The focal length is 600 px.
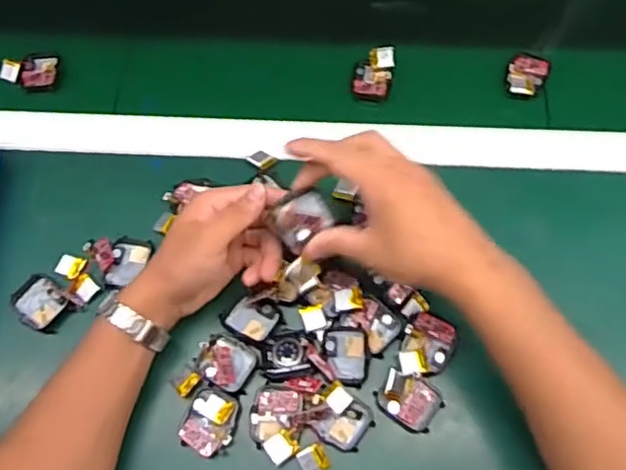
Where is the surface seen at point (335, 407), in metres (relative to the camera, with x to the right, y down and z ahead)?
(0.017, 0.128, 0.443)

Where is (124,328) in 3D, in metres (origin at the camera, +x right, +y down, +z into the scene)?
(-0.135, 0.067, 0.431)

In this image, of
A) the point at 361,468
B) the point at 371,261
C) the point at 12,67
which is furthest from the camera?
the point at 12,67

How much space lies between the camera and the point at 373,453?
1.476ft

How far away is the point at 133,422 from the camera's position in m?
0.452

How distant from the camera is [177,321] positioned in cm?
47.0

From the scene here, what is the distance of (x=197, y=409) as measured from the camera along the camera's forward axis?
17.83 inches

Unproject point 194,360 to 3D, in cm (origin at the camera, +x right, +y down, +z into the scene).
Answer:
(-9.3, 9.8, 46.9)

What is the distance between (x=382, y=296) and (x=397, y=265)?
0.097m

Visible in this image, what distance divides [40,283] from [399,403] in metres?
0.307

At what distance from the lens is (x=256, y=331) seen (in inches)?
18.66

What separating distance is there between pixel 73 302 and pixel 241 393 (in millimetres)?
158

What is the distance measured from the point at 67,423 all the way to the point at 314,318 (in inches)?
7.42

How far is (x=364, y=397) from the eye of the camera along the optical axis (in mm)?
463

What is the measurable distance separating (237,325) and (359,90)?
25.0cm

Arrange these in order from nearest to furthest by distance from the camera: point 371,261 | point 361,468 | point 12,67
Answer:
point 371,261 < point 361,468 < point 12,67

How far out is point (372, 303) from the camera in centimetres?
47.9

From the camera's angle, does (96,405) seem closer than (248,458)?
Yes

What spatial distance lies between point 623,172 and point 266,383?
36.2 cm

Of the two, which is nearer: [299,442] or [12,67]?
[299,442]

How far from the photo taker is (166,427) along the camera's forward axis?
0.457 m

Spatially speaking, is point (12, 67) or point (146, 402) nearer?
point (146, 402)

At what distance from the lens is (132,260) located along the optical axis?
0.509 metres
